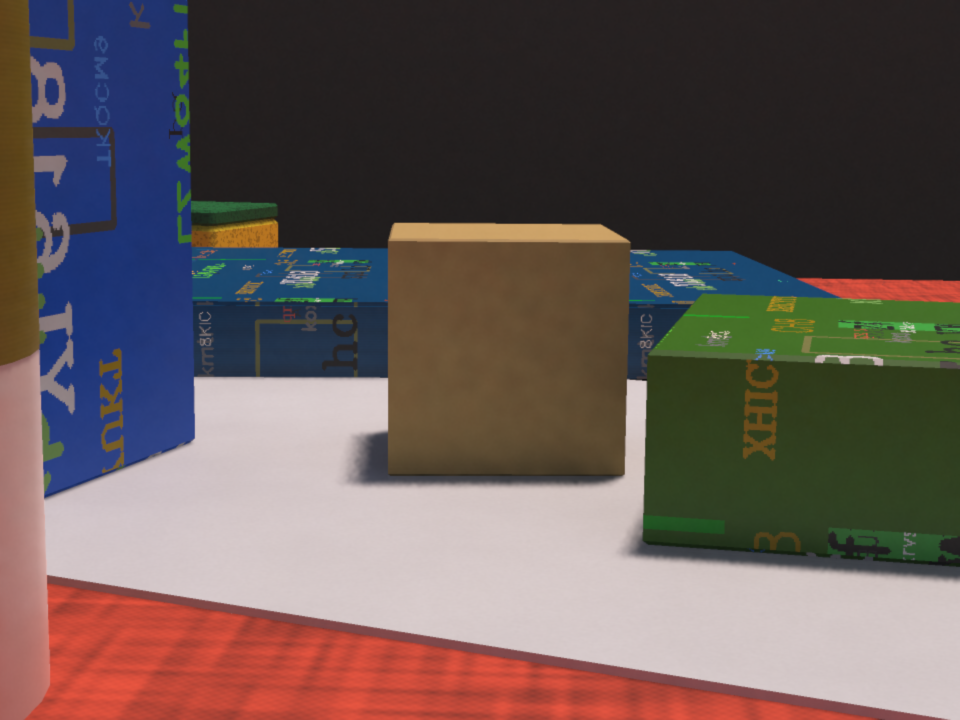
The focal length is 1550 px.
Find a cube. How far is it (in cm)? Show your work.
Location: (507, 349)
Opposite edges: (388, 349), (627, 349)
Apparent span = 627 − 388 = 239 px
Physical span ≈ 4.4 cm
Distance from the camera = focal length × physical span / apparent span = 1550 × 4.4 / 239 = 28.5 cm
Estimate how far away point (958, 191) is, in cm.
87.7
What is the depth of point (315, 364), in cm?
39.5
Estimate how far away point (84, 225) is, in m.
0.273
